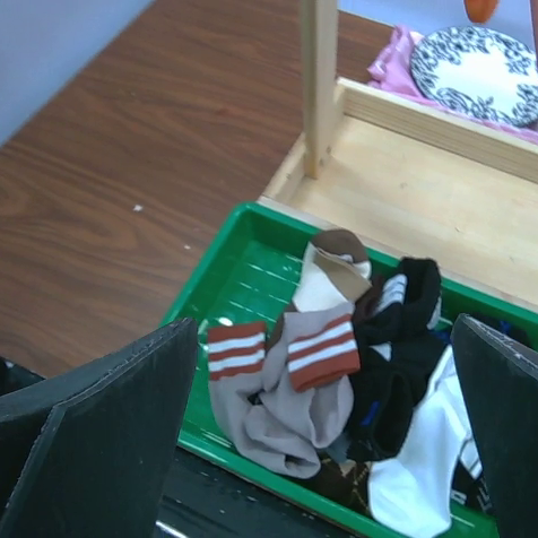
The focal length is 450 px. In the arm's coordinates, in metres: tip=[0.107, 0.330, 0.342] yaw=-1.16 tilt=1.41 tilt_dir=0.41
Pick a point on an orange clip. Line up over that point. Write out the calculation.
Orange clip: at (475, 15)
Where the gripper would land: (322, 444)
Offset right in the image ≈ 0.073 m
Offset up in the image ≈ 0.158 m
Image right, in the arm's axes = (cos(yaw), sin(yaw)) = (cos(-1.16), sin(-1.16)) = (0.399, -0.917)
Image up, in the arm's axes = (-sin(yaw), cos(yaw)) = (0.917, 0.399)
Move = offset right · image right + offset up · image up = 0.073 · (0.399, -0.917) + 0.158 · (0.917, 0.399) = (0.174, -0.004) m
Target = tip + move = (0.107, 0.330) + (0.174, -0.004) = (0.281, 0.326) m
Length of the move = √(0.174² + (-0.004)²) = 0.174 m
Lined up to begin with (within 0.02 m)? 0.174 ≥ 0.02, so no
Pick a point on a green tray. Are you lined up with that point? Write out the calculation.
Green tray: at (244, 278)
Where the gripper would land: (322, 444)
Offset right in the image ≈ -0.091 m
Offset up in the image ≈ 0.194 m
Image right, in the arm's axes = (cos(yaw), sin(yaw)) = (cos(-1.16), sin(-1.16)) = (0.399, -0.917)
Image up, in the arm's axes = (-sin(yaw), cos(yaw)) = (0.917, 0.399)
Move = offset right · image right + offset up · image up = -0.091 · (0.399, -0.917) + 0.194 · (0.917, 0.399) = (0.142, 0.161) m
Target = tip + move = (0.107, 0.330) + (0.142, 0.161) = (0.249, 0.491) m
Length of the move = √(0.142² + 0.161²) = 0.215 m
Lined up (within 0.02 m)? 0.215 ≥ 0.02, so no
